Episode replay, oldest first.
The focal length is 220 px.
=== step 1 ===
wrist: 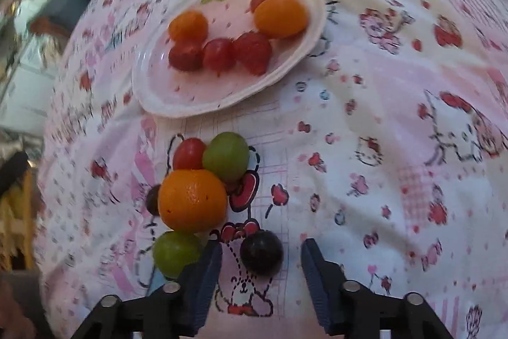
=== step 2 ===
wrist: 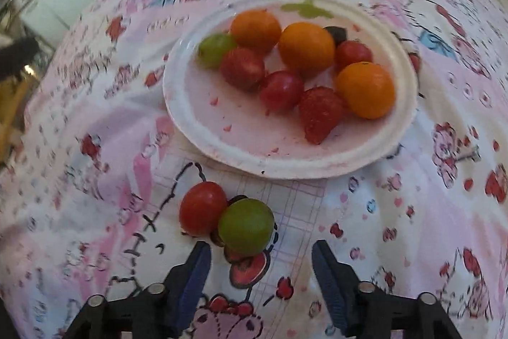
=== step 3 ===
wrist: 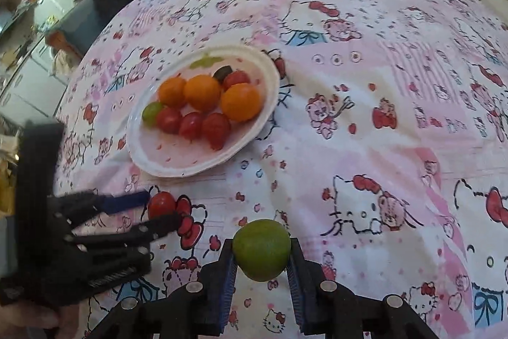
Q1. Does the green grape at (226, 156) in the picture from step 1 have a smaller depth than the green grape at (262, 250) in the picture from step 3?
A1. no

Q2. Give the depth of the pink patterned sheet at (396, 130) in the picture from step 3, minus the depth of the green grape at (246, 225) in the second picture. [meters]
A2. 0.054 meters

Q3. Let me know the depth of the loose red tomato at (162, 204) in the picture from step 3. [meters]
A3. 0.200 meters

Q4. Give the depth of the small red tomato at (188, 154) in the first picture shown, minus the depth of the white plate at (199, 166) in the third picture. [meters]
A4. -0.056 meters

